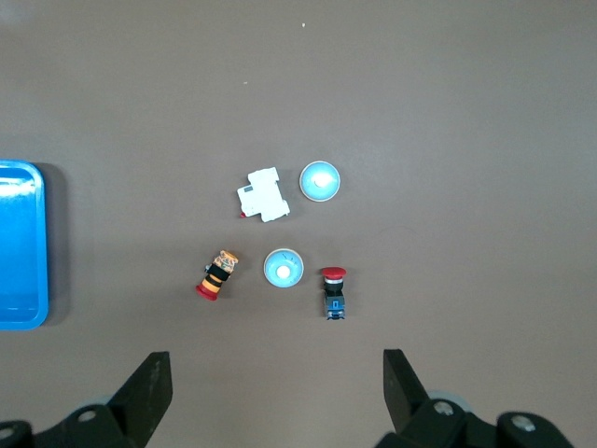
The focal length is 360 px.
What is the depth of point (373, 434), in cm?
62.2
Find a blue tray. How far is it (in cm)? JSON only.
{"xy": [23, 257], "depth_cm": 57.7}
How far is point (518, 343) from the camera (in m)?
0.614
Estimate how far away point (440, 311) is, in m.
0.606
